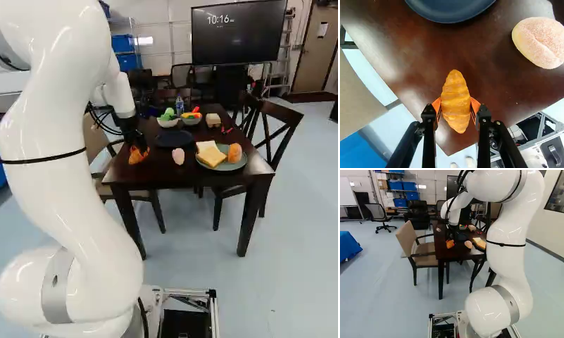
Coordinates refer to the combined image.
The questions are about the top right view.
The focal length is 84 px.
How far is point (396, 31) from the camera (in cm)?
21.4
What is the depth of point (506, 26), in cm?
18.1
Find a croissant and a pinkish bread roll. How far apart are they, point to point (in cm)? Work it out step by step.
Croissant: pixel (455, 93), depth ≈ 15.3 cm
Pinkish bread roll: pixel (542, 42), depth ≈ 13.3 cm
Gap in the image plane ≈ 16.8 cm
Depth gap = 15.3 − 13.3 = 2.0 cm
Straight-line distance = √(gap in the image plane² + depth gap²) = √(16.8² + 2.0²) = 16.9 cm
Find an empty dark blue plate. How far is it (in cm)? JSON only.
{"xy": [449, 12], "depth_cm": 18.0}
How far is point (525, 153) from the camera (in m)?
0.453
